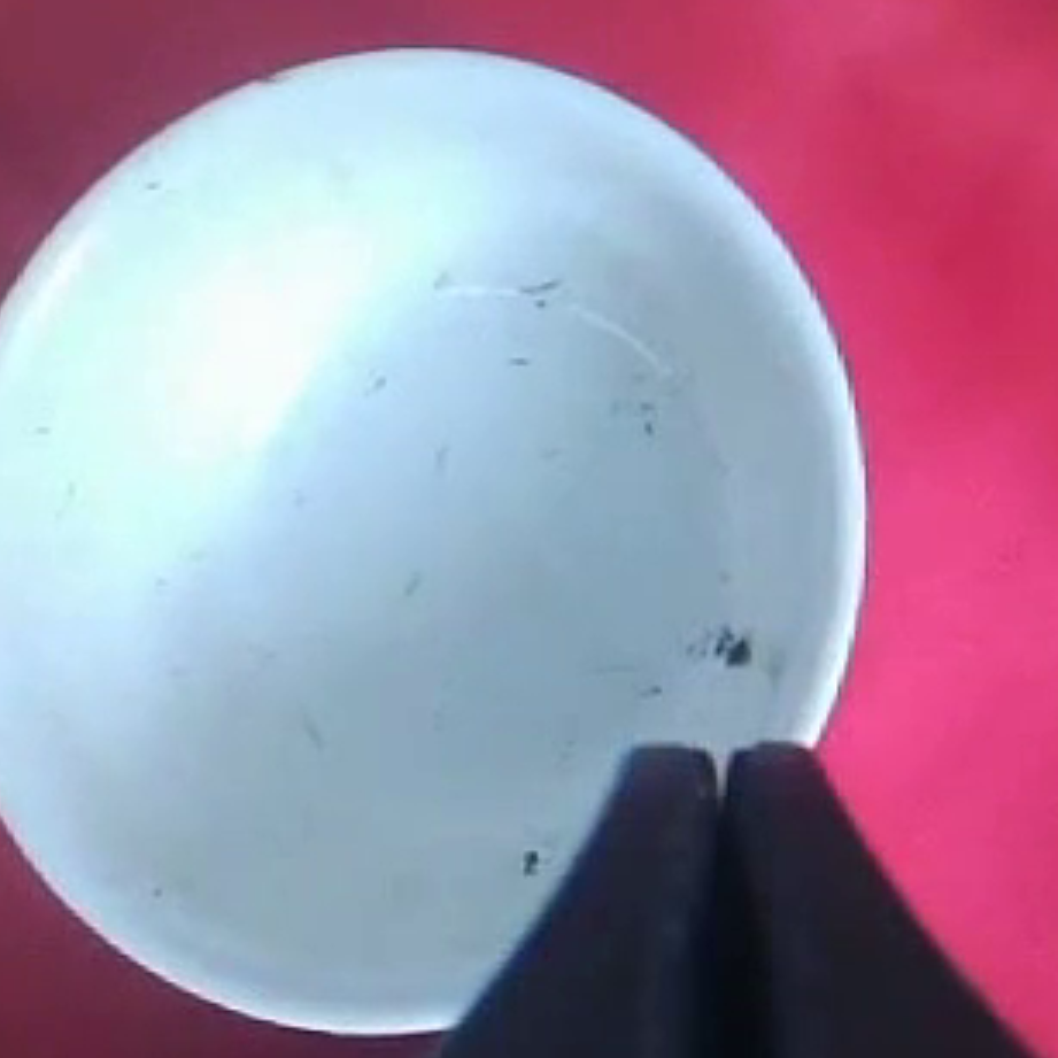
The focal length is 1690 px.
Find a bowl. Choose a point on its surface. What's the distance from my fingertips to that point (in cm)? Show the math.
Where the fingertips would meet: pixel (732, 877), depth ≈ 12.0 cm
Bowl: pixel (408, 456), depth ≈ 27.3 cm
Ahead = object depth − fingertip depth = 27.3 − 12.0 = 15.3 cm
Right of the fingertips ≈ -5.0 cm
Down from the fingertips ≈ -2.5 cm
Straight-line distance = √(ahead² + right² + down²) = √(15.3² + (-5.0)² + (-2.5)²) = 16.3 cm
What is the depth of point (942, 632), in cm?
25.2
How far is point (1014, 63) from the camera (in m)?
0.26
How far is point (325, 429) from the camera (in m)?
0.28
